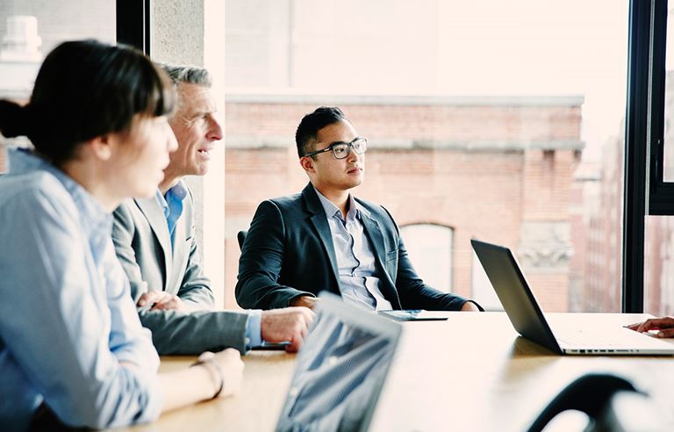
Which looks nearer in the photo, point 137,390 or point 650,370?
point 137,390

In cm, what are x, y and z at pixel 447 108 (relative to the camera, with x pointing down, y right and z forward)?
(-112, 115, 793)

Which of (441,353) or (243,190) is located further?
(243,190)

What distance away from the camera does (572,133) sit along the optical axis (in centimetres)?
852

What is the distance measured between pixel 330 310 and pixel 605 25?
460cm

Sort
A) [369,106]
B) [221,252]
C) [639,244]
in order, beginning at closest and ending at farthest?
[639,244], [221,252], [369,106]

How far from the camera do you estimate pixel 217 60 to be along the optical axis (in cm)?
425

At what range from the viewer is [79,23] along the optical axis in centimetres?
364

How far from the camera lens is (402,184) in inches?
322

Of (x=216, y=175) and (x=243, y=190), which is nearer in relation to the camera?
(x=216, y=175)

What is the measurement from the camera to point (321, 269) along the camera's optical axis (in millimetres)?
3031

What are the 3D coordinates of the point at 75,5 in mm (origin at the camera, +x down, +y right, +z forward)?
(-1003, -1250, 3633)

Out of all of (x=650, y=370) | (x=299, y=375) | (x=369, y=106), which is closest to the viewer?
(x=299, y=375)

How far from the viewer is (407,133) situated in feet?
26.9

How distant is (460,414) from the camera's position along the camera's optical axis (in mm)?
1276

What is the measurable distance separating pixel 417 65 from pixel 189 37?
3478 millimetres

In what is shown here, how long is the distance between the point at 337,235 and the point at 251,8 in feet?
13.2

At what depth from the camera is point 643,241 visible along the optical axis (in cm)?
372

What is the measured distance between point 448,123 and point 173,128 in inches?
236

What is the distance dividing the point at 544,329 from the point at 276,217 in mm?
1459

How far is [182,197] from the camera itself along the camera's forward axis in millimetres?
2410

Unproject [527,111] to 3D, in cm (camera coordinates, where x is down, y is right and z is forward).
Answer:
(-112, 203, 812)

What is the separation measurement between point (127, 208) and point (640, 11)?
280cm
